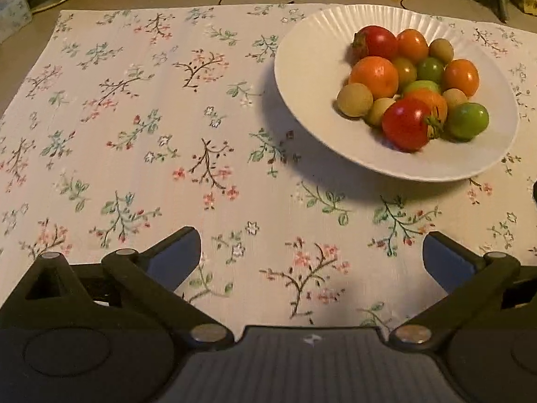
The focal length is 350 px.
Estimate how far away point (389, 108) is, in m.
0.24
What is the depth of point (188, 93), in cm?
29.5
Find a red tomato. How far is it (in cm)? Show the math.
Location: (404, 122)
Edges: (403, 150), (407, 97)
Apparent size = √((407 - 403)² + (150 - 97)²) = 53 px
Real size ≈ 3.7 cm
Distance = focal length · real size / apparent size = 350 · 3.7 / 53 = 24.4 cm
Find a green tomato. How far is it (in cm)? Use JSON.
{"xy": [468, 118], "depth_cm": 24.0}
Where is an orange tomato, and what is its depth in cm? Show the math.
Location: (375, 72)
Edges: (356, 63), (396, 89)
Apparent size = √((396 - 356)² + (89 - 63)²) = 48 px
Real size ≈ 3.9 cm
Distance = focal length · real size / apparent size = 350 · 3.9 / 48 = 28.4 cm
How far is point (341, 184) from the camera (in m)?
0.25
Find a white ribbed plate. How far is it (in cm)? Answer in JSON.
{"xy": [313, 68], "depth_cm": 28.8}
